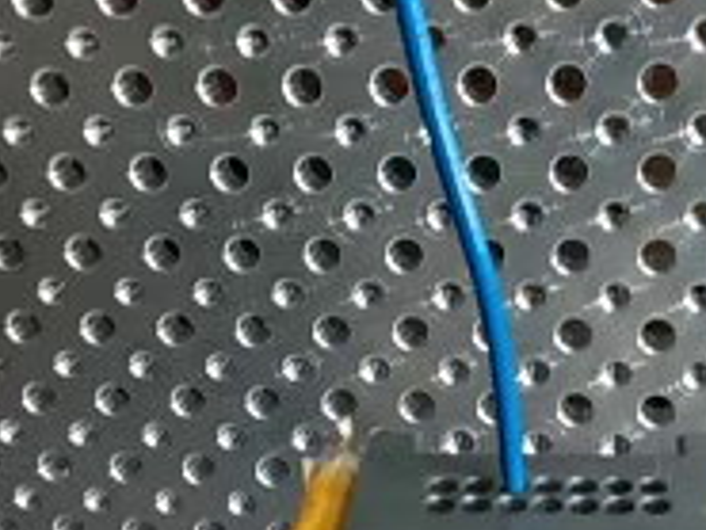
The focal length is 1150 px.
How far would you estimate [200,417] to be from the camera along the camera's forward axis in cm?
30.6

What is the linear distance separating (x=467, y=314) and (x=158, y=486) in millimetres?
101

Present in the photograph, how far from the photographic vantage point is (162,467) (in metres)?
0.314

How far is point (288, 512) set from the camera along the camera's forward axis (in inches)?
12.19

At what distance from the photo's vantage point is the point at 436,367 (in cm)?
28.4

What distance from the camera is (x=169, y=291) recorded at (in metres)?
0.295

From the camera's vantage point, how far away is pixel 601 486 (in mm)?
115

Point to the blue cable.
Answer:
[459, 177]

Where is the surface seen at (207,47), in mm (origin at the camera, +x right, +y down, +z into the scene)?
(-32, -49, 271)

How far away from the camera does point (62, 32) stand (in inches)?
10.98

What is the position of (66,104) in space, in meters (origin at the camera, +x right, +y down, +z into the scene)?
(-0.065, -0.037, 0.285)

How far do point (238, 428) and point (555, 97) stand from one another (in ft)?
0.400

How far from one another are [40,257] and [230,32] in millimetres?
78

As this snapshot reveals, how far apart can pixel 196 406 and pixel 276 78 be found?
9.1 cm

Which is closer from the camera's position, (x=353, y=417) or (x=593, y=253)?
(x=593, y=253)

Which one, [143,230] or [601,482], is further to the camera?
[143,230]

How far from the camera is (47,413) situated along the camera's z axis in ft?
1.039
